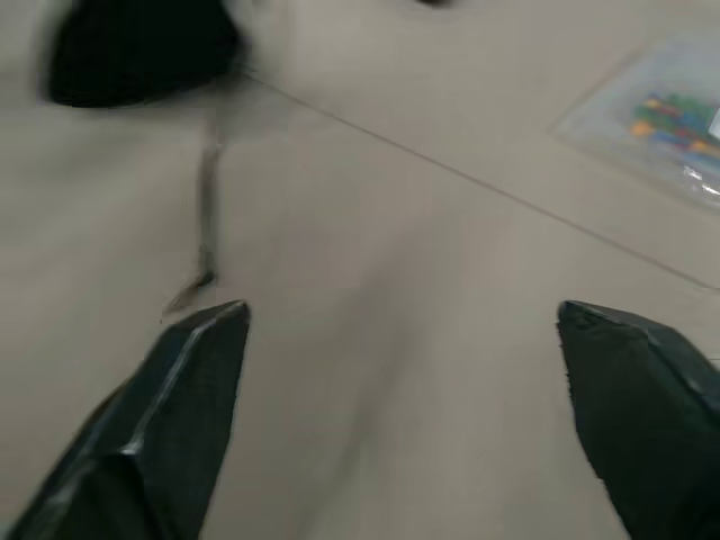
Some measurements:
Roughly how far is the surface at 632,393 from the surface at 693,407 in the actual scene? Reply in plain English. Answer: 11 mm or so.
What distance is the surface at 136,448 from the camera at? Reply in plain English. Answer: Roughly 56 mm.
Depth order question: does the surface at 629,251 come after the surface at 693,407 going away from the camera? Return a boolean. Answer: true
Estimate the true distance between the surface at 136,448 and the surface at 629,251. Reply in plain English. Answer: approx 252 mm
